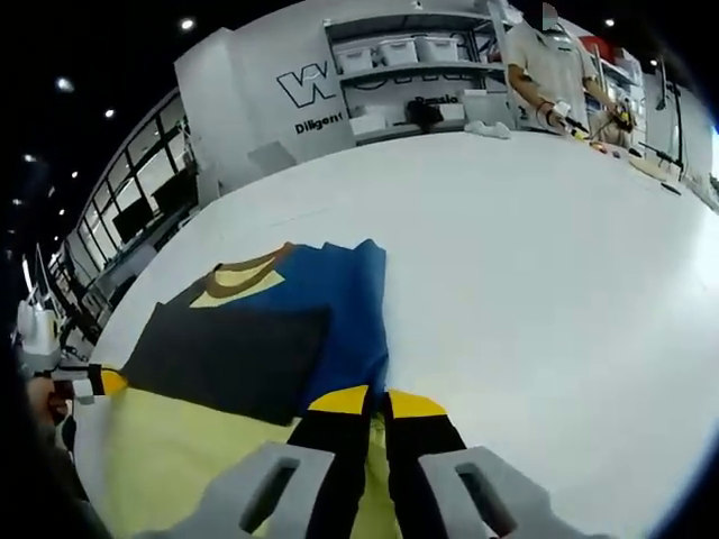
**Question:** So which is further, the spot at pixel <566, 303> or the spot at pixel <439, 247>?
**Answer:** The spot at pixel <439, 247>

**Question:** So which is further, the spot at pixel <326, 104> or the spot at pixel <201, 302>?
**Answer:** The spot at pixel <326, 104>

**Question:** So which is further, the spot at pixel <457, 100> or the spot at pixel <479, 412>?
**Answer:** The spot at pixel <457, 100>

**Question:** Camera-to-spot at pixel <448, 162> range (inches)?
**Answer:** 16.9 in

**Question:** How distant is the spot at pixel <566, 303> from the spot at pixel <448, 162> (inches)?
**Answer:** 15.7 in

